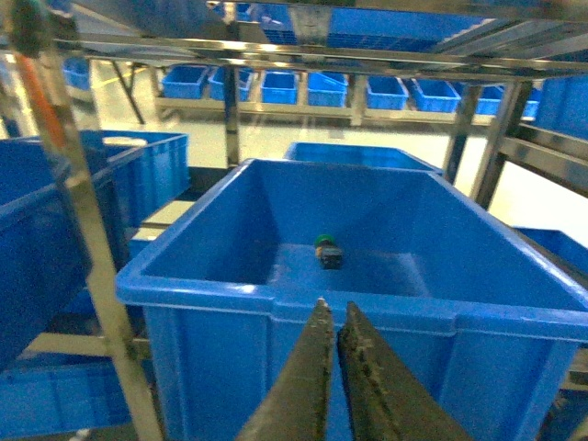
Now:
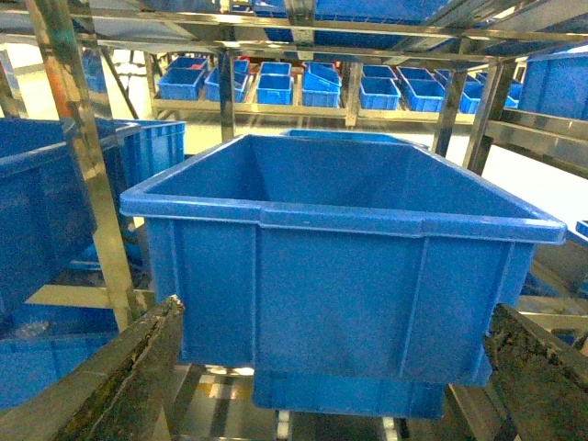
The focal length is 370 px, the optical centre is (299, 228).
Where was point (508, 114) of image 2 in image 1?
[524, 130]
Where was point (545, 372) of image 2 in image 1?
on the gripper
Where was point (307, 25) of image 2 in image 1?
[318, 52]
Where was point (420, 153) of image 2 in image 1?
[435, 183]
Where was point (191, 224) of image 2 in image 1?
[194, 313]
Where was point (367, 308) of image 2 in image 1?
hidden
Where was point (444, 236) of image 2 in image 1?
[479, 333]
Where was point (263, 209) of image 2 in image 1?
[275, 302]
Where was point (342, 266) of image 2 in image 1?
hidden
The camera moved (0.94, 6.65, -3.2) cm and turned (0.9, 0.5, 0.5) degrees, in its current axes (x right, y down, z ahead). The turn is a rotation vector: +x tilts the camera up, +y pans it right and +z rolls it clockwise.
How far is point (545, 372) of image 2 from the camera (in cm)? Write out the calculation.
Same point in image 1: it moves with the camera, so can't triangulate
Depth: about 7.8 cm
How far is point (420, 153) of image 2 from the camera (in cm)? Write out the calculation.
Same point in image 1: (435, 183)
Lens distortion: small
Without the rotation = (435, 183) rotated by (-0.9, -0.5, -0.5) degrees = (431, 188)
Parallax in y = 188 - 153 = 35 px
Pixels from centre = 188 - 228 = -40 px
Depth = (focal length * move down - pixels from centre * move ahead) / parallax = (370 * 6.65 - (-40) * (-3.2)) / 35 = (2460.5 - 128) / 35 = 2332.5 / 35 = 66.6 cm
